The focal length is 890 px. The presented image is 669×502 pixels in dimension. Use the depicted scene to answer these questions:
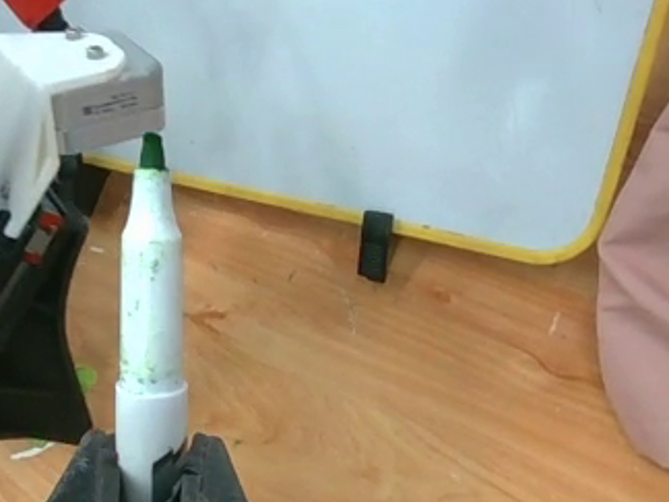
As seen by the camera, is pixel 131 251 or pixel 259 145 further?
pixel 259 145

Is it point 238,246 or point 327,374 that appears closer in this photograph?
point 327,374

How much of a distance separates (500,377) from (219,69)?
0.184 metres

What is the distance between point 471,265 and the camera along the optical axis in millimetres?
428

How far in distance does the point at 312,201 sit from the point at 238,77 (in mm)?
65

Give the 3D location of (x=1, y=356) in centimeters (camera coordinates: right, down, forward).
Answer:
(-12.6, 3.9, 32.0)

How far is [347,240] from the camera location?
44.1 cm

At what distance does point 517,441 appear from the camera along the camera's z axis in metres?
0.387

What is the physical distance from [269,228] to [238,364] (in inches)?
2.89

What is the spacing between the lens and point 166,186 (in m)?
0.118

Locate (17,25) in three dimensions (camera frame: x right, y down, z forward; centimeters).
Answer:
(-15.3, -10.9, 42.1)

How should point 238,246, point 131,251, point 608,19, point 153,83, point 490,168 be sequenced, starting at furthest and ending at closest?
point 238,246, point 490,168, point 608,19, point 153,83, point 131,251

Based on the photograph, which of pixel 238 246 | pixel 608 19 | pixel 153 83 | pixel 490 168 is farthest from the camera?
pixel 238 246

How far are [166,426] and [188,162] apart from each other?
0.323m

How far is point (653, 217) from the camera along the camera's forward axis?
34.9cm

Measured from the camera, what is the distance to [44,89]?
26.6cm

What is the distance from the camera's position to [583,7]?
35.0cm

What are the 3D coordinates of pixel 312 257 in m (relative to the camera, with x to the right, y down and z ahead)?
(-0.012, 0.004, 0.438)

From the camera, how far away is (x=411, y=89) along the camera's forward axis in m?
0.384

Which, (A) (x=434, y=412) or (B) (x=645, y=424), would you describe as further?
(A) (x=434, y=412)

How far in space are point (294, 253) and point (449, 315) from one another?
0.265ft

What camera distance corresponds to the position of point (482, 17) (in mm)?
364

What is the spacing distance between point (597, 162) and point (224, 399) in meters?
0.188
